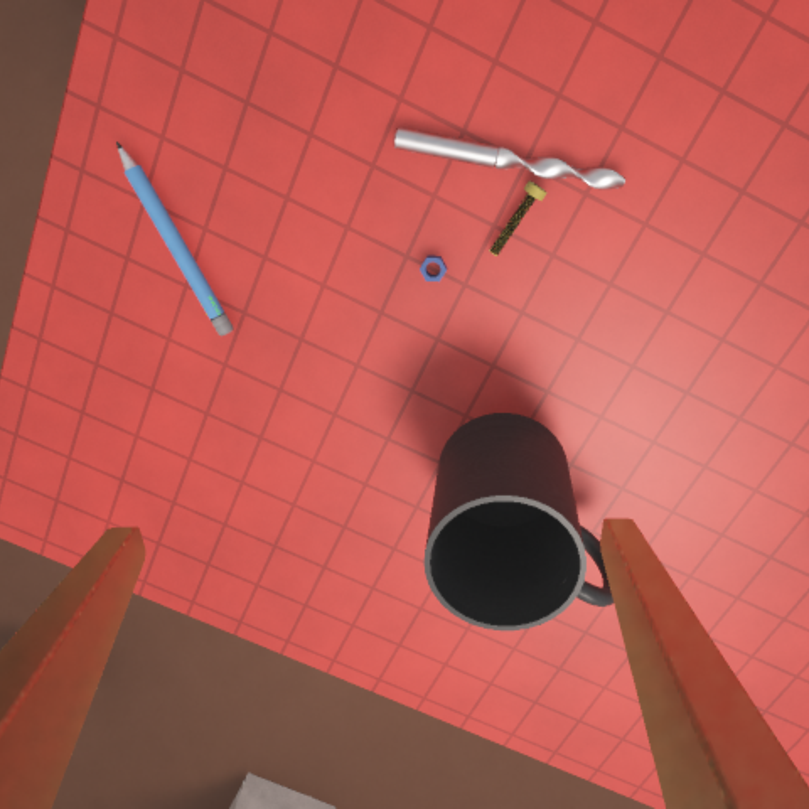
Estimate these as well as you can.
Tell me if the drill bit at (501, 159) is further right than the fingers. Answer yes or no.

Yes

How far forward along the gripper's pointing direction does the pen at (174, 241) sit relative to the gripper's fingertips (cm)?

About 29 cm

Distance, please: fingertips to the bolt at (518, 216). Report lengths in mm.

About 280 mm

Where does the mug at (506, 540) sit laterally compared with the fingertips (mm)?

Right by 58 mm

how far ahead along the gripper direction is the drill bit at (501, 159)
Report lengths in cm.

About 28 cm

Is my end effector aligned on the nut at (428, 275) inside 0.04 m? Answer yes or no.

No

